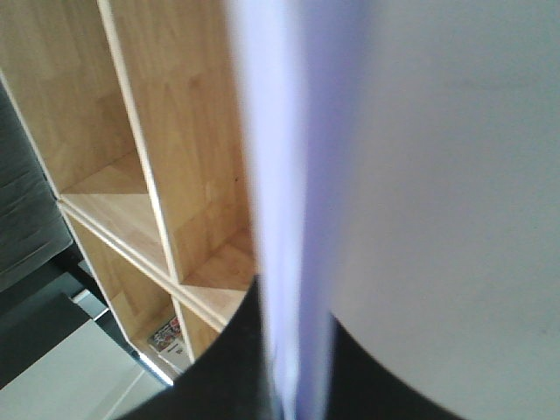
1. What's the z-distance of point <371, 399> from the camera in millimeters?
63 mm
2. delta depth point <180, 290> vs point <350, 144> in millimeters?
296 mm
3. Which of these two is further from the camera: point <482, 202>, point <241, 147>?
point <241, 147>
4. I want to know how far point <162, 32> is from the camera. Answer in millimeters.
433 mm
5. What is the depth value of point <249, 169> in millimeters?
662 mm
